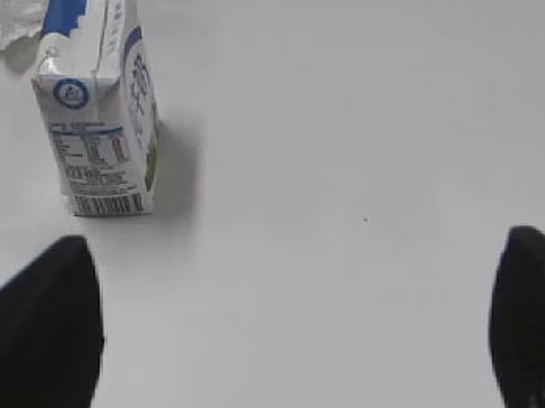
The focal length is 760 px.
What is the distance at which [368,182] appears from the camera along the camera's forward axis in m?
0.400

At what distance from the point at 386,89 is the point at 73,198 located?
0.608 feet

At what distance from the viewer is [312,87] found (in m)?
0.436

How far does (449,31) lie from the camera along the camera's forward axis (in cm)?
46.3

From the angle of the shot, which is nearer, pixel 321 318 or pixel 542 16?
pixel 321 318

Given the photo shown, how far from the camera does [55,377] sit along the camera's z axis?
0.104m

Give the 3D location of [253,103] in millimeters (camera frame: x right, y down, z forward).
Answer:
(-11, -57, 428)

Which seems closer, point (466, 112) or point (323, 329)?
point (323, 329)

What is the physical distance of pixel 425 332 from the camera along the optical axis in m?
0.356

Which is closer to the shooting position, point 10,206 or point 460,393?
point 460,393

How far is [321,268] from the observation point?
37.3 cm

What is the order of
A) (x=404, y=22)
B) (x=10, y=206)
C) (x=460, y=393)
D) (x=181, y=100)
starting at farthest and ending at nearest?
(x=404, y=22), (x=181, y=100), (x=10, y=206), (x=460, y=393)

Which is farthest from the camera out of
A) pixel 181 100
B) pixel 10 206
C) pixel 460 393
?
pixel 181 100

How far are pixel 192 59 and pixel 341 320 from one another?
181 millimetres

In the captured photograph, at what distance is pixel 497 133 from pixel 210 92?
163 millimetres

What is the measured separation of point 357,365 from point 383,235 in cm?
6.8

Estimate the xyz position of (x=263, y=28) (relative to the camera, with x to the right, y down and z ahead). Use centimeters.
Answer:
(-0.5, -10.7, 46.0)

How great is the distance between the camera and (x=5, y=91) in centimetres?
42.8

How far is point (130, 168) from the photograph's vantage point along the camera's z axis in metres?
0.350

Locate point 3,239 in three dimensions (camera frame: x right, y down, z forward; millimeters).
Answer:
(-128, 16, 378)

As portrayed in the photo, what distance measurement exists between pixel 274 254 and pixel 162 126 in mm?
99

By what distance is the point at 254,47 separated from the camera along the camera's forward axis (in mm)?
452

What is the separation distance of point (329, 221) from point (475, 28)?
0.173 m
